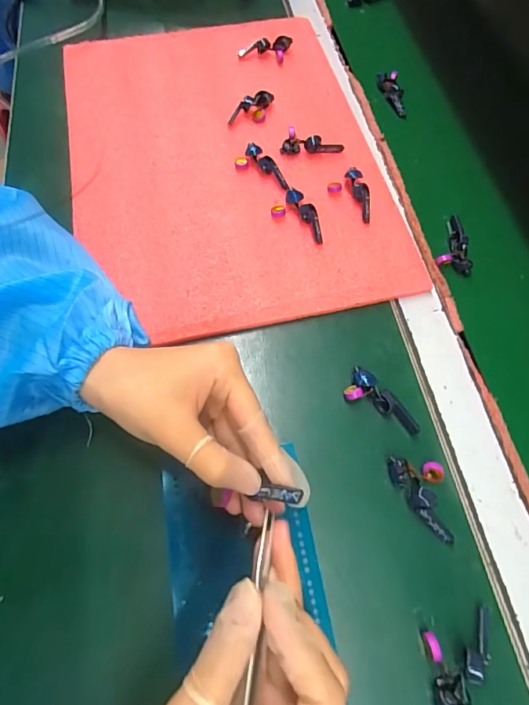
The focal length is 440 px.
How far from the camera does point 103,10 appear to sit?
41.6 centimetres

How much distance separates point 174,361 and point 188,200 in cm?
17.1

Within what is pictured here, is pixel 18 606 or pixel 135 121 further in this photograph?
pixel 135 121

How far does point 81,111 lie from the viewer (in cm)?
37.8

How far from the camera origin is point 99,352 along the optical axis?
0.25 metres

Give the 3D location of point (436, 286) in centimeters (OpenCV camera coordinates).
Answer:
(13.6, -5.6, 34.6)

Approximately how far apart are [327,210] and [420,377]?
0.488 ft

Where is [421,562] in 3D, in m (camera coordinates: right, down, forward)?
(0.091, 0.117, 0.286)

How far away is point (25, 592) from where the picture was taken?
0.901 ft

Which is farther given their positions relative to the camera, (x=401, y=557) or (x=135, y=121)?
(x=135, y=121)

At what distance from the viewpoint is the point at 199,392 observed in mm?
237

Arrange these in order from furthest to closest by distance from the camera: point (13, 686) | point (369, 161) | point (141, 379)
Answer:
1. point (369, 161)
2. point (13, 686)
3. point (141, 379)

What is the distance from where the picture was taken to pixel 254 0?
0.44 meters

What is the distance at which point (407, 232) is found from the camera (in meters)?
0.35

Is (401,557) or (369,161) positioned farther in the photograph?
(369,161)

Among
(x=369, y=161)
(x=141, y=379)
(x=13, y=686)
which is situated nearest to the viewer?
(x=141, y=379)

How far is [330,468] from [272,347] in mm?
88

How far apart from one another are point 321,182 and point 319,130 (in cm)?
5.4

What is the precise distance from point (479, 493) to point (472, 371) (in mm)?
79

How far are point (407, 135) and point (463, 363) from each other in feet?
1.36

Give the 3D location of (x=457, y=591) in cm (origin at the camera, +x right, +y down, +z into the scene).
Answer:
(10.9, 13.1, 28.1)

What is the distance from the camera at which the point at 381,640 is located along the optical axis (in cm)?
27.6

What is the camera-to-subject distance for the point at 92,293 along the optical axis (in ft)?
0.84
